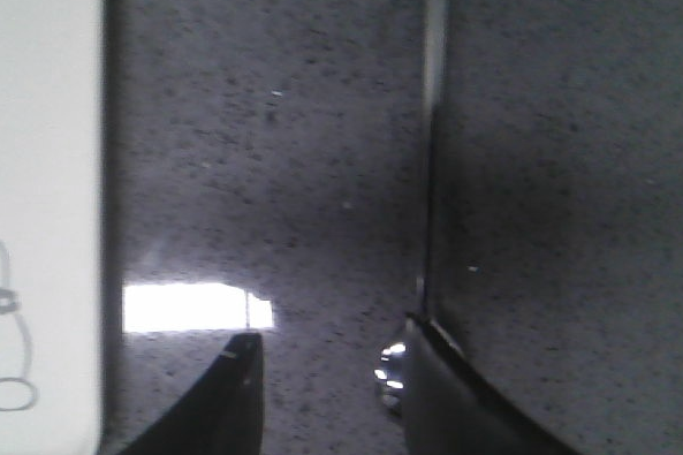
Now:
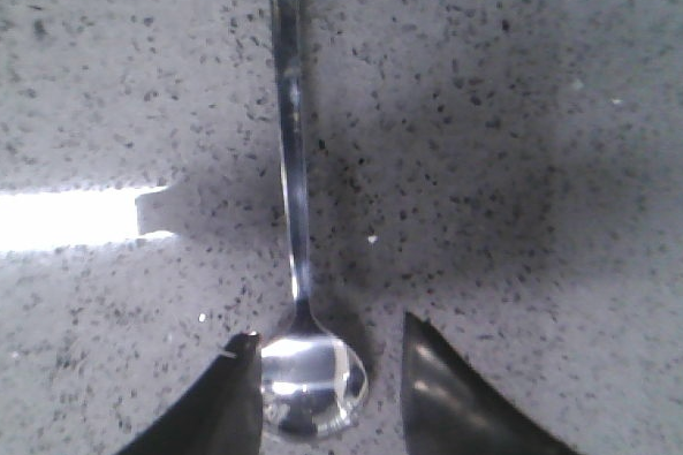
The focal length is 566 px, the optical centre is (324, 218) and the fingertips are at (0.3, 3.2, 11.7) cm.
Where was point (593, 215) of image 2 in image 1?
[633, 259]
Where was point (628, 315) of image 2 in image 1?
[659, 337]
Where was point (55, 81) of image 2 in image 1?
[273, 150]
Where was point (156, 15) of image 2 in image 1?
[345, 111]
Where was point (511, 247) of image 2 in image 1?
[574, 280]
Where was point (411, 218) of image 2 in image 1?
[502, 254]
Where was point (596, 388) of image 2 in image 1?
[634, 395]
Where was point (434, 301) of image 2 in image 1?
[515, 318]
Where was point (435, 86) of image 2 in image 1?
[523, 167]
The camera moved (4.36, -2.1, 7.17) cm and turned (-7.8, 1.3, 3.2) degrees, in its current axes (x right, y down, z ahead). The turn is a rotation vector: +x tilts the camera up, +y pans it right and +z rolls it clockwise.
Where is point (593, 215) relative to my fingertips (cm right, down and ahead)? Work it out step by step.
Match in image 1: (633, 259)
Lens distortion: small
Corrected for the turn = (633, 259) rotated by (7.8, -1.3, -3.2) degrees = (617, 165)
Parallax in y = 165 − 215 = -50 px
Pixels from centre = 165 − 218 = -53 px
Depth = (focal length × move down − pixels from centre × move ahead) / parallax = (566 × (-2.1) − (-53) × 7.17) / (-50) = (-1188.6 − (-380.01)) / (-50) = -808.59 / (-50) = 16.2 cm
Right of the camera = (x − centre x) × depth / focal length = (593 − 324) × 16.2 / 566 = 7.7 cm
Down from the camera = (y − centre y) × depth / focal length = (215 − 218) × 16.2 / 566 = -0.1 cm
From the fingertips = (right, down, depth) − fingertips = (7.7, -0.1, 16.2) − (0.3, 3.2, 11.7) = (7.4, -3.3, 4.5) cm
Would closing now pinch that exact spot? no
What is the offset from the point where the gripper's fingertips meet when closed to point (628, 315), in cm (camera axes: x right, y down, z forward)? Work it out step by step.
Match in image 1: (659, 337)
Lens distortion: small
Corrected for the turn = (659, 337) rotated by (7.8, -1.3, -3.2) degrees = (640, 239)
Parallax in y = 239 − 315 = -76 px
Pixels from centre = 239 − 218 = 21 px
Depth = (focal length × move down − pixels from centre × move ahead) / parallax = (566 × (-2.1) − 21 × 7.17) / (-76) = (-1188.6 − 150.57) / (-76) = -1339.17 / (-76) = 17.6 cm
Right of the camera ≈ 9.3 cm
Down from the camera ≈ 3.0 cm
From the fingertips = (right, down, depth) − fingertips = (9.3, 3.0, 17.6) − (0.3, 3.2, 11.7) = (9.0, -0.2, 5.9) cm
Would closing now pinch that exact spot? no
